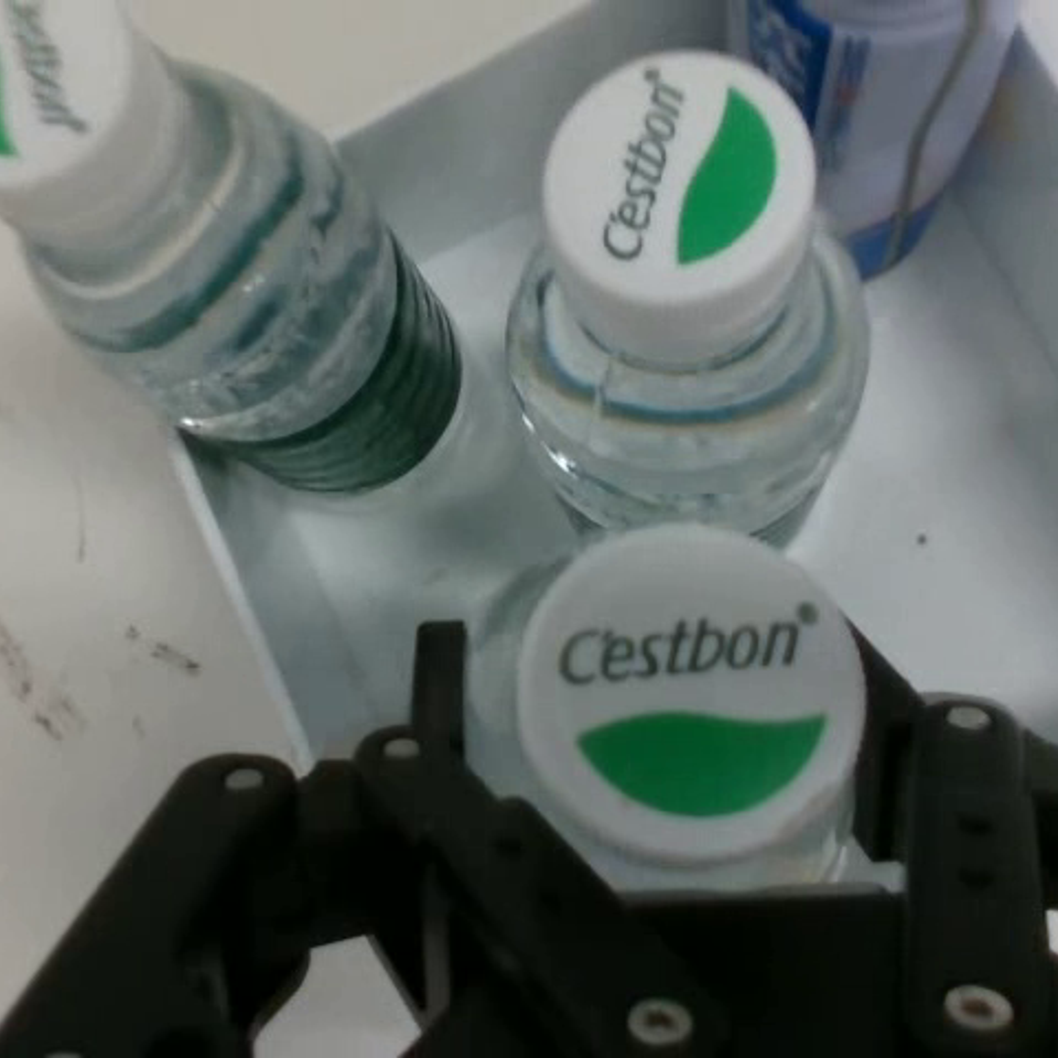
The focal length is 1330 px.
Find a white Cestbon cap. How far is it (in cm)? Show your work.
Position in the image: (682, 164)
Opposite edges: (660, 359), (694, 53)
Size in pixels = √((694 − 660)² + (359 − 53)²) = 308 px
Physical size ≈ 3.8 cm
Distance from the camera = focal length × physical size / size in pixels = 1330 × 3.8 / 308 = 16.4 cm
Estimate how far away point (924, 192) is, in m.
0.299
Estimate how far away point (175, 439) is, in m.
0.285
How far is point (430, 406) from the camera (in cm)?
30.2
